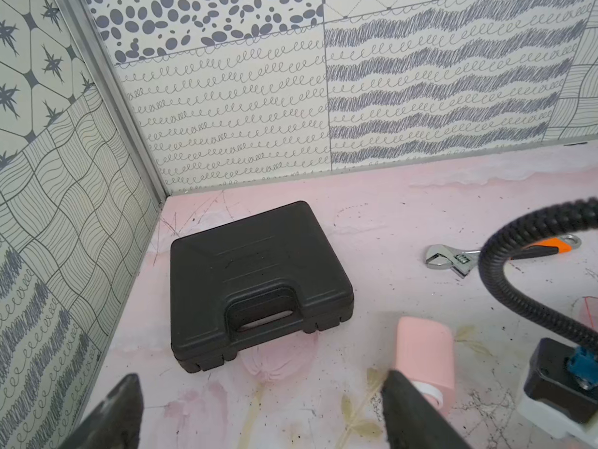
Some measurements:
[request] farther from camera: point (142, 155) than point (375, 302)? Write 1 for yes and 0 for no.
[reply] 1
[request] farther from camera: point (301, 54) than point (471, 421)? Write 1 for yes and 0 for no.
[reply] 1
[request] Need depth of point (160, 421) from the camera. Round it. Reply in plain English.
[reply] The camera sees point (160, 421) at a depth of 0.38 meters.
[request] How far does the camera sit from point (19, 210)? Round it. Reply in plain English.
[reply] The scene depth at point (19, 210) is 0.37 meters.
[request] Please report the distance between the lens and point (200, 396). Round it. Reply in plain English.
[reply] From the viewpoint of this photo, point (200, 396) is 0.40 meters away.
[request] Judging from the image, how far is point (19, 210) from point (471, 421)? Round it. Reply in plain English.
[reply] The straight-line distance between point (19, 210) and point (471, 421) is 0.56 meters.
